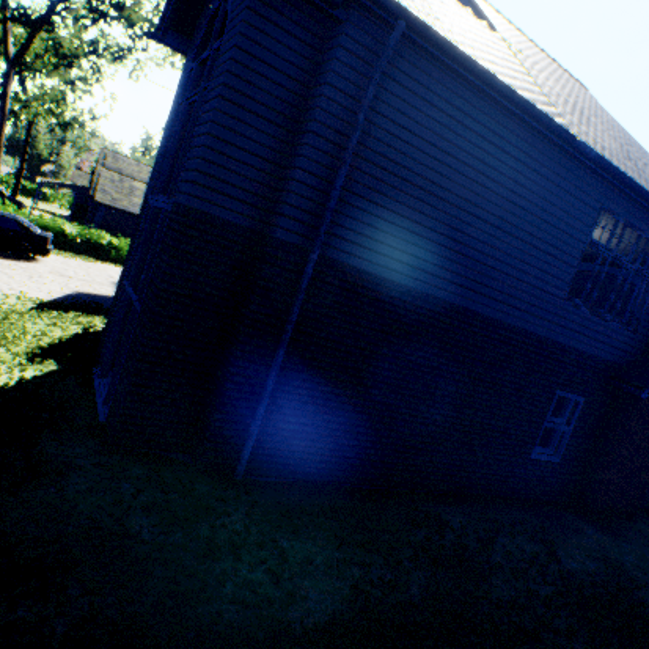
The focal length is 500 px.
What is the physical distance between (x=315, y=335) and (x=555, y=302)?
17.2 ft

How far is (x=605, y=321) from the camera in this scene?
10.6m

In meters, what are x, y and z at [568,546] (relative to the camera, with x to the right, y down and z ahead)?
(4.47, 4.06, 8.94)

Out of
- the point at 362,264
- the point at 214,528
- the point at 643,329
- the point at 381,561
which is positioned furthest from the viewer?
the point at 643,329

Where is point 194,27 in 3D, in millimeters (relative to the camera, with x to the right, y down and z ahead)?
(-2556, -5862, 10136)

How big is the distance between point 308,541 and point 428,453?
11.8 ft

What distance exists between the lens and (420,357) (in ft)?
28.3

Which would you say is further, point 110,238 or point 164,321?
point 110,238

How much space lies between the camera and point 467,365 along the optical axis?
9157 millimetres

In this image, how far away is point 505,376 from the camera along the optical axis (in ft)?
31.8

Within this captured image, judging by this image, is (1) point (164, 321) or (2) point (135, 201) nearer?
(1) point (164, 321)

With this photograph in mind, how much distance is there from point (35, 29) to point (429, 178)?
80.3 feet

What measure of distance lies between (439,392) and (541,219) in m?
3.69

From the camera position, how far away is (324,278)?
7446 mm

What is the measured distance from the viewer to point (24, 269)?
18710 millimetres

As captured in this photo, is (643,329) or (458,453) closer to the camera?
(458,453)

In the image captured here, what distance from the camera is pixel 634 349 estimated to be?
11380mm

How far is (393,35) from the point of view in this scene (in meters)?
6.64

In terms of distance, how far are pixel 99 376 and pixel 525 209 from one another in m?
8.35

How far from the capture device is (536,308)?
9.59m

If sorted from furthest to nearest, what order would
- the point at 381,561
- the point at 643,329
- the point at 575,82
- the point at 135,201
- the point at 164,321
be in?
the point at 135,201
the point at 575,82
the point at 643,329
the point at 164,321
the point at 381,561

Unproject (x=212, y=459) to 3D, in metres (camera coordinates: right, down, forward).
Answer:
(-1.61, 1.97, 7.41)

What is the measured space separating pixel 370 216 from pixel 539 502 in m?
7.96
